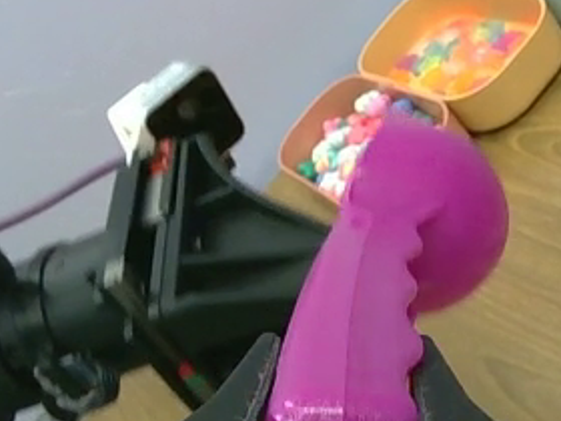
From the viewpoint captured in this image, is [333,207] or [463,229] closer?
[463,229]

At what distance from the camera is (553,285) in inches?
17.09

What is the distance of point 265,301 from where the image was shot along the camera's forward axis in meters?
0.251

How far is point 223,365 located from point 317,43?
0.568m

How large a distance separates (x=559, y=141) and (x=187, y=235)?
0.315 meters

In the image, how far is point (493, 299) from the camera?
0.461 meters

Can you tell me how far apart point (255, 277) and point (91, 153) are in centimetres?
49.7

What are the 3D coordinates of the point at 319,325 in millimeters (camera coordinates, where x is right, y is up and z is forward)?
(7, -19, 129)

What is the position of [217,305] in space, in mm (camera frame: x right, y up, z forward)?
(-19, -30, 251)

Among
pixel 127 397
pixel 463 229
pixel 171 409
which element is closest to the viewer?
pixel 463 229

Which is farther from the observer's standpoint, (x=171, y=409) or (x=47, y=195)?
(x=47, y=195)

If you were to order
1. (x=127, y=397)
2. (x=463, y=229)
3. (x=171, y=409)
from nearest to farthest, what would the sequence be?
(x=463, y=229) < (x=171, y=409) < (x=127, y=397)

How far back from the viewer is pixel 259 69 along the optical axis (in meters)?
0.777

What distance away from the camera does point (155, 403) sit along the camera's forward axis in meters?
0.662

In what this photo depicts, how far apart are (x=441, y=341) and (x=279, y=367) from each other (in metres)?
0.369

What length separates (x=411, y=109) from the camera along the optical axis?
1.977 feet

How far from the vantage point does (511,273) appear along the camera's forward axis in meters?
0.463

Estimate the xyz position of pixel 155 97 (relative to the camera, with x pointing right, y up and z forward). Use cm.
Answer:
(-5.4, 4.9, 35.7)

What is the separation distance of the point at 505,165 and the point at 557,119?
0.046m

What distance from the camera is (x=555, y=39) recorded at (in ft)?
1.747

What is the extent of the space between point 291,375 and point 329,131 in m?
0.573

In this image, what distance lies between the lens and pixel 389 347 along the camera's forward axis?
0.122 metres
